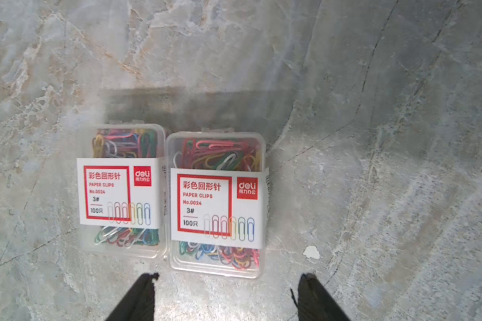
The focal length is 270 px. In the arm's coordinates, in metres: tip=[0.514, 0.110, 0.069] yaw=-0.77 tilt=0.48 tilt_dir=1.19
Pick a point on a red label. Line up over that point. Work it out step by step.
Red label: pixel (245, 183)
Going straight down, the gripper lands at: (237, 247)
Gap right in the image: about 0.004 m
Gap up in the image: about 0.030 m
Image right, in the arm's axes = (cos(yaw), sin(yaw)) = (cos(-0.77), sin(-0.77)) = (0.718, -0.696)
Image up, in the arm's axes = (-sin(yaw), cos(yaw)) = (0.696, 0.718)
Move = gap right * image right + gap up * image up = 0.004 * (0.718, -0.696) + 0.030 * (0.696, 0.718) = (0.024, 0.019) m
Target = tip + move = (0.514, 0.110) + (0.024, 0.019) = (0.538, 0.129) m
Distance to move = sqrt(0.024^2 + 0.019^2) = 0.031 m
Lined up to begin with (within 0.02 m)? 0.031 >= 0.02, so no
